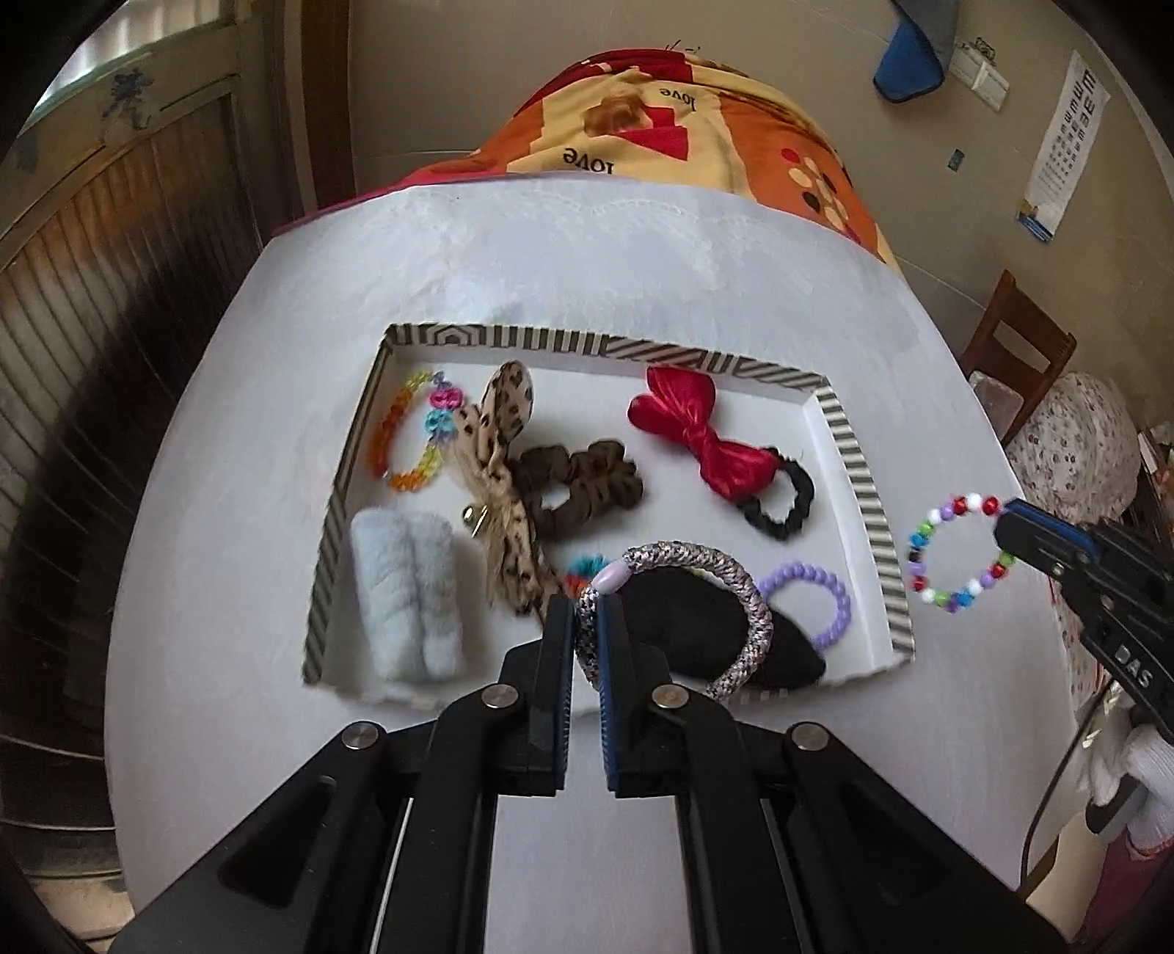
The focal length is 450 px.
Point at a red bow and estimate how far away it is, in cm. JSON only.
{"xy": [679, 409], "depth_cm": 27.9}
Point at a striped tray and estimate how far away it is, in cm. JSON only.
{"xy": [588, 376], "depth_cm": 30.9}
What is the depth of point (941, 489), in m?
0.334
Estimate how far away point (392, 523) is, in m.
0.191
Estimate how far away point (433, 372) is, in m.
0.287
